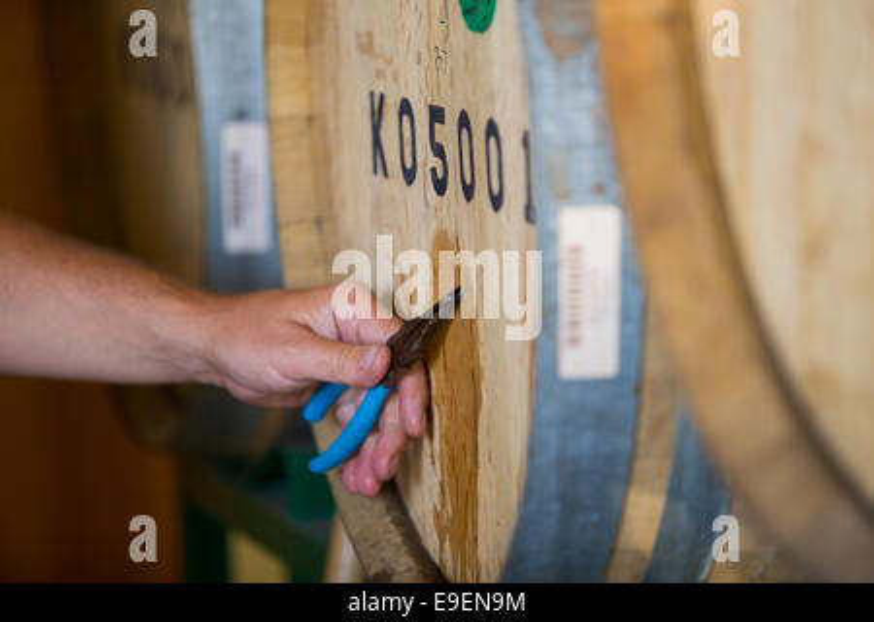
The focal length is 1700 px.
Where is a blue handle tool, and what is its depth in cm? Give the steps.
Pixel: (379, 393)
Opposite edges: (309, 469), (457, 288)
Size in the image = √((457 - 309)² + (469 - 288)²) = 234 px
Physical size ≈ 16.1 cm
Distance = focal length · physical size / size in the image = 1700 · 16.1 / 234 = 117.0 cm
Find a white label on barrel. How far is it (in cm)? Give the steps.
Pixel: (589, 292)
Opposite edges: (587, 378), (591, 207)
Size in the image = √((591 - 587)² + (378 - 207)²) = 171 px
Physical size ≈ 8.7 cm
Distance = focal length · physical size / size in the image = 1700 · 8.7 / 171 = 86.5 cm
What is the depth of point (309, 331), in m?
1.234
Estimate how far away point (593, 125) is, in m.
0.838
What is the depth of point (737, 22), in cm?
84.1
